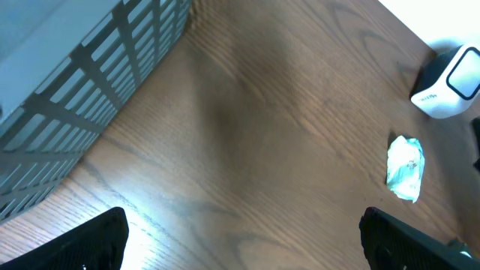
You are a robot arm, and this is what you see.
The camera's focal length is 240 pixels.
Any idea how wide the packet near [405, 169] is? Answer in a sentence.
The real-world width of the packet near [405, 169] is close to 0.069 metres.
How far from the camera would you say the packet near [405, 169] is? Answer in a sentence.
From the lens, the packet near [405, 169] is about 0.467 metres away.
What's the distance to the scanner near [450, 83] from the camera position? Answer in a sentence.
The scanner near [450, 83] lies at roughly 0.447 metres from the camera.
